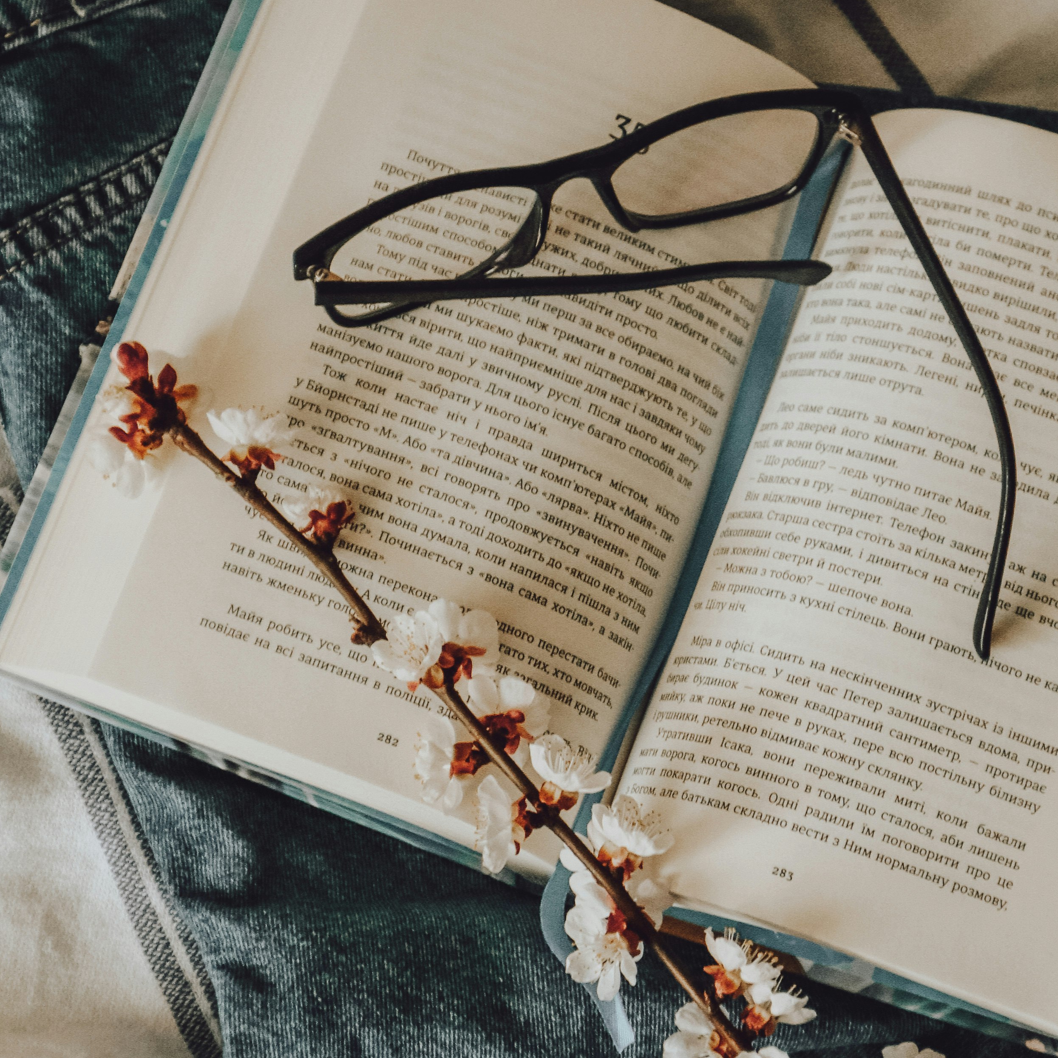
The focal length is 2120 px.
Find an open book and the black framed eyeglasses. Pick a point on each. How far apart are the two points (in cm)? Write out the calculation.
Open book: at (744, 491), depth ≈ 51.1 cm
Black framed eyeglasses: at (639, 203), depth ≈ 51.4 cm
Gap in the image plane ≈ 7.5 cm
Depth gap = 51.4 − 51.1 = 0.3 cm
Distance = √(gap in the image plane² + depth gap²) = √(7.5² + 0.3²) = 7.5 cm
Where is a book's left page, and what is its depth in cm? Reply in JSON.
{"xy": [405, 400], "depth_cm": 49.9}
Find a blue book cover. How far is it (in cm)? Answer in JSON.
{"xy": [752, 393], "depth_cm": 52.5}
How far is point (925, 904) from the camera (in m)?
0.477
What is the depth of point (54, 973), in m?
0.545
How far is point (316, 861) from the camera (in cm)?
53.5
